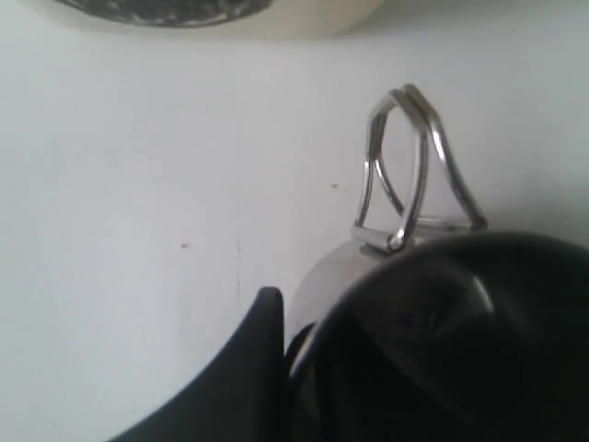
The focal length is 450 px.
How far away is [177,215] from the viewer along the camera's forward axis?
0.181m

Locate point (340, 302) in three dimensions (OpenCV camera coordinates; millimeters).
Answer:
(11, 24, 106)

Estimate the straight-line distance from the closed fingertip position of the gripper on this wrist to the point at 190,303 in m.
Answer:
0.073

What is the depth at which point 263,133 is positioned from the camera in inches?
7.19

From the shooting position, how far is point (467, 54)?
185 mm

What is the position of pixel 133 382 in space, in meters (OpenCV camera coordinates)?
(-0.062, 0.071, 0.177)

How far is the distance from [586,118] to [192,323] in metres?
0.177

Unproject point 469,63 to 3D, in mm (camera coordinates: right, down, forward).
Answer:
(71, -56, 185)

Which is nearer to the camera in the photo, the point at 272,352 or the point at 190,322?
the point at 272,352

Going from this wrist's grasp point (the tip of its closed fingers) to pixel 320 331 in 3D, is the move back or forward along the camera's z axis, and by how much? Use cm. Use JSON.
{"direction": "back", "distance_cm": 2.4}

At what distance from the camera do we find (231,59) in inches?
7.23

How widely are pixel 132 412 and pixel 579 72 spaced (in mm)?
222

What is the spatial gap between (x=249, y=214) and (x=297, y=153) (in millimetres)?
31

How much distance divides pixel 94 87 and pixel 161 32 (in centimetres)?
3.5

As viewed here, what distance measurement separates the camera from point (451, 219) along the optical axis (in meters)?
0.181

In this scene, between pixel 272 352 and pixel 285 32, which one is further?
pixel 285 32

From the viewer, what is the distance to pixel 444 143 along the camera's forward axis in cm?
18.2

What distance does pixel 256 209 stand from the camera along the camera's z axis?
0.594 feet

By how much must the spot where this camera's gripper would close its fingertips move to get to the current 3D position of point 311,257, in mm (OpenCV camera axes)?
(6, -9, 61)

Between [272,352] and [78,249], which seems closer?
[272,352]

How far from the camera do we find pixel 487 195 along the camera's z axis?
0.182 metres

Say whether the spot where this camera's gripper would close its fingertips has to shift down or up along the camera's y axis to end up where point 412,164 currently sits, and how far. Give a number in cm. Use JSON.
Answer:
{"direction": "up", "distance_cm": 4.6}

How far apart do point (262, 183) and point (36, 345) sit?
0.108m

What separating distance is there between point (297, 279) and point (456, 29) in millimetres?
120

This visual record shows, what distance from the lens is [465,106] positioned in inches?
7.23
